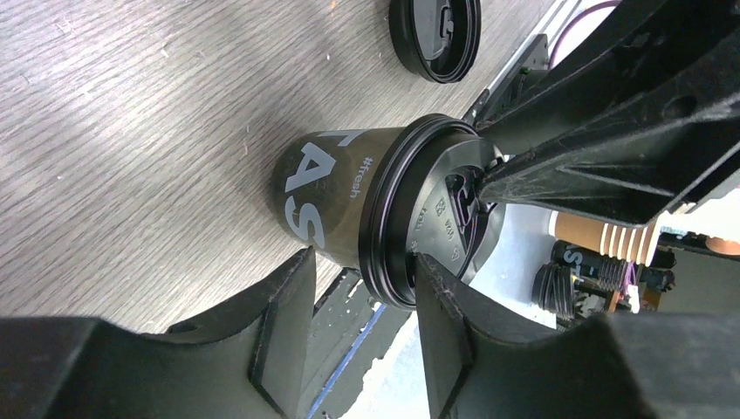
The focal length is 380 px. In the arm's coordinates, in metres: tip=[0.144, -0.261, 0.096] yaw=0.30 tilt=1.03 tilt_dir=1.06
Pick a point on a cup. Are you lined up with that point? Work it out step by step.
Cup: pixel (318, 205)
Going straight down, the gripper lands at: (363, 256)
Offset right in the image ~ 0.007 m (as if seen from straight overhead; perspective puts the point's pixel left of the landing spot)
Offset up in the image ~ 0.015 m
Image right, in the arm's axes = (cos(yaw), sin(yaw)) = (cos(0.30), sin(0.30)) = (0.955, 0.296)
Image up, in the arm's axes = (-sin(yaw), cos(yaw)) = (-0.296, 0.955)
Move = offset right * image right + offset up * image up = 0.007 * (0.955, 0.296) + 0.015 * (-0.296, 0.955) = (0.002, 0.016) m
Goal = tip + move = (0.144, -0.261) + (0.002, 0.016) = (0.146, -0.245) m
Distance to move = sqrt(0.002**2 + 0.016**2) = 0.016 m
Lined up (within 0.02 m)? 0.016 < 0.02, so yes
